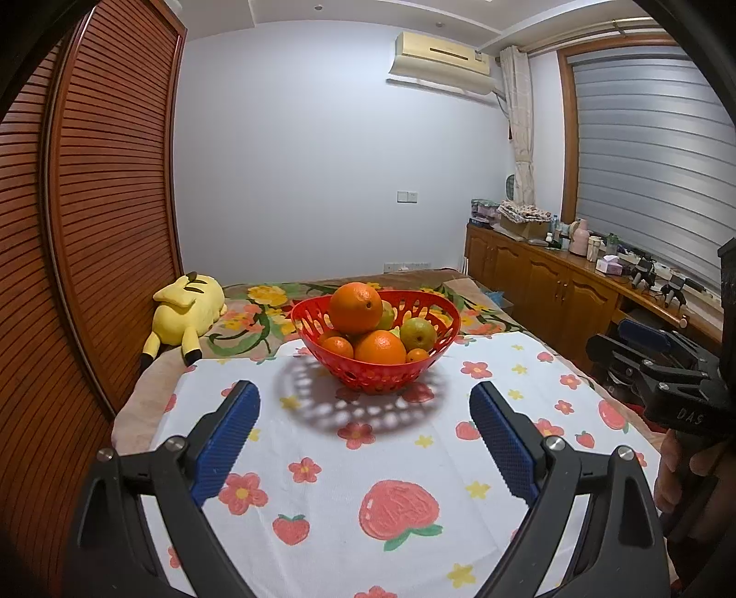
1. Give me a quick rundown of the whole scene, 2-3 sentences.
A red plastic basket of oranges and green fruit sits on a printed white cloth spread over a bed, with two dark gripper fingers in the foreground. A yellow plush lies on the left by a slatted wooden wardrobe. On the right, a wooden cabinet holding assorted items runs under a window with a closed shade, and a second gripper is held by a hand at the edge.
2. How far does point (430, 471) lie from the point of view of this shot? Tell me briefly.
Depth: 10.5 in.
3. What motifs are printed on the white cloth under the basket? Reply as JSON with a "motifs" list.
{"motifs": ["strawberries", "red flowers", "yellow flowers"]}
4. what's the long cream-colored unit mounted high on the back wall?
an air conditioner
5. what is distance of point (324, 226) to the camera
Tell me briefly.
83.0 in.
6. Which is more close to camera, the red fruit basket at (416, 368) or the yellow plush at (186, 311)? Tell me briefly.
Should be the red fruit basket.
